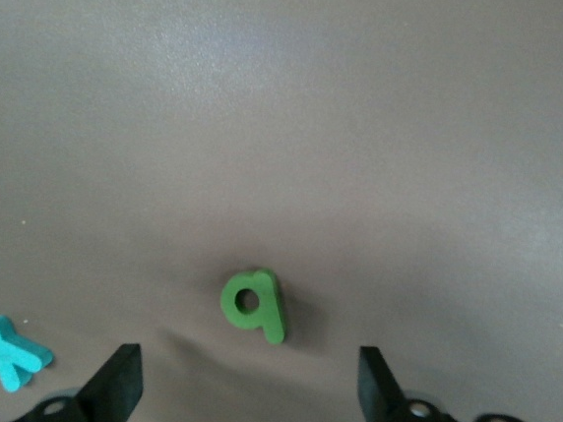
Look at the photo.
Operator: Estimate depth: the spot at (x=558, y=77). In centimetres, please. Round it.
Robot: 15
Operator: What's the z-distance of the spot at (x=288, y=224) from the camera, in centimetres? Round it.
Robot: 17
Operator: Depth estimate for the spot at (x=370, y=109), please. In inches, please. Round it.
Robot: 6
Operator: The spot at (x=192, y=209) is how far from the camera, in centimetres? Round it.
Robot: 17
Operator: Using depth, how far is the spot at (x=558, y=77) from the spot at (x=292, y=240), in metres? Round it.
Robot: 0.13
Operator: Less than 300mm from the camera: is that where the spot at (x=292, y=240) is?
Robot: yep
